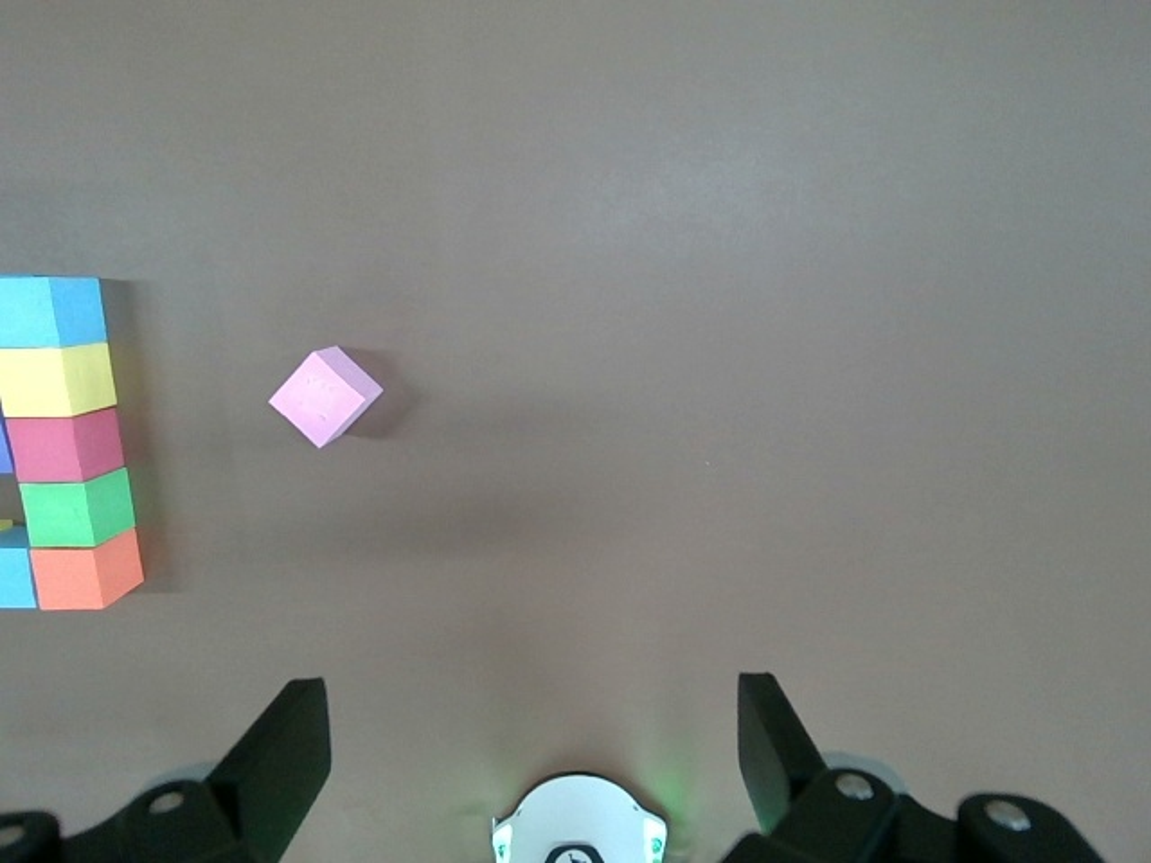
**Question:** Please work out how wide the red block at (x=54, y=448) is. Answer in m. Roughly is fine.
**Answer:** 0.06 m.

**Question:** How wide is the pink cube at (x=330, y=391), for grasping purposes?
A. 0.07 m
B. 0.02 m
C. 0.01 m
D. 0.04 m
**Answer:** A

